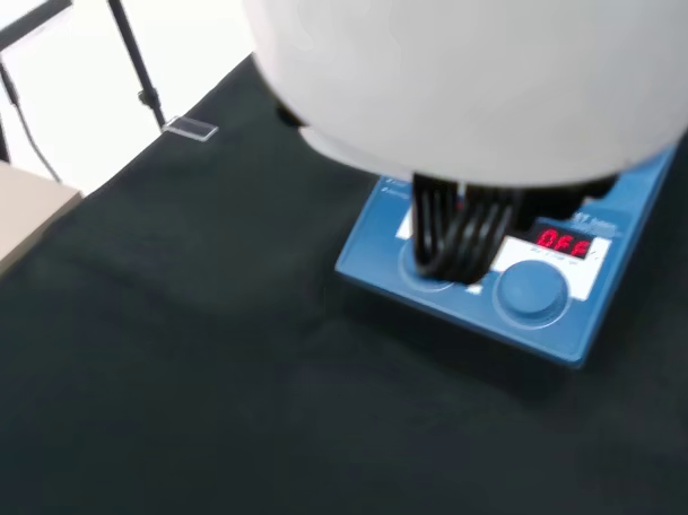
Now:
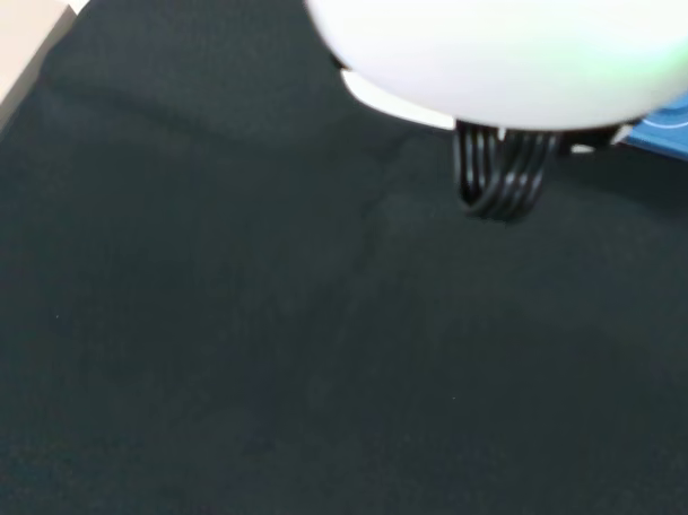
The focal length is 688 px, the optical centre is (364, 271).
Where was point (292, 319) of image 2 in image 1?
[196, 462]
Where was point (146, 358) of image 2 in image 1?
[60, 485]
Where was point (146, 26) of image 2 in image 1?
[136, 213]
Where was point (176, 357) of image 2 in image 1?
[86, 487]
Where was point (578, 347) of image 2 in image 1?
[441, 511]
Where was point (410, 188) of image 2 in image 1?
[321, 359]
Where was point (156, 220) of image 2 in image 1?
[101, 366]
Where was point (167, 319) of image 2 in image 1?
[88, 452]
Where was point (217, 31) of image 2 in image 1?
[192, 222]
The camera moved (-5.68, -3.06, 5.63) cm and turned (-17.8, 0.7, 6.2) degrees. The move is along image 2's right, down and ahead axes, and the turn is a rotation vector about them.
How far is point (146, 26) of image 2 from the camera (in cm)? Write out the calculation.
In image 1: (136, 213)
Lens distortion: small
Corrected for the turn = (136, 213) rotated by (17.8, -0.7, -6.2) degrees = (92, 13)
Parallax in x = 92 - 146 = -54 px
Pixels from centre = 92 - 364 = -272 px
Depth = (focal length * move right - pixels from centre * move ahead) / parallax = (688 * (-5.68) - (-272) * 5.63) / (-54) = (-3907.84 - (-1531.36)) / (-54) = -2376.48 / (-54) = 44.0 cm
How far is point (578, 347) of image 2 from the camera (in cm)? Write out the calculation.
In image 1: (441, 511)
Lens distortion: small
Corrected for the turn = (441, 511) rotated by (17.8, -0.7, -6.2) degrees = (441, 280)
Parallax in x = 441 - 578 = -137 px
Pixels from centre = 441 - 364 = 77 px
Depth = (focal length * move right - pixels from centre * move ahead) / parallax = (688 * (-5.68) - 77 * 5.63) / (-137) = (-3907.84 - 433.51) / (-137) = -4341.35 / (-137) = 31.7 cm
